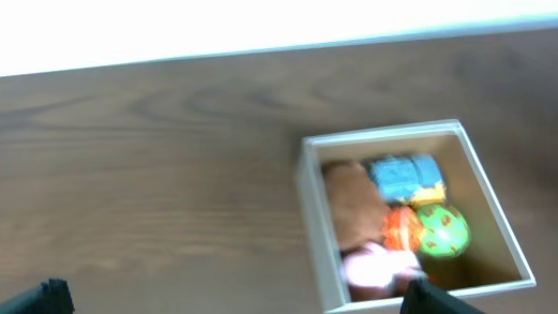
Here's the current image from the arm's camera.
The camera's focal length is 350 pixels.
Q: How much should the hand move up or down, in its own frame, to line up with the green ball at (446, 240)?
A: 170 mm down
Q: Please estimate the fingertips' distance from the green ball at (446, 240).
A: 393 mm
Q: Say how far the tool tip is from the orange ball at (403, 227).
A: 350 mm
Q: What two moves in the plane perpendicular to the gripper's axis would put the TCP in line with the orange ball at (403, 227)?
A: 193 mm right, 150 mm down
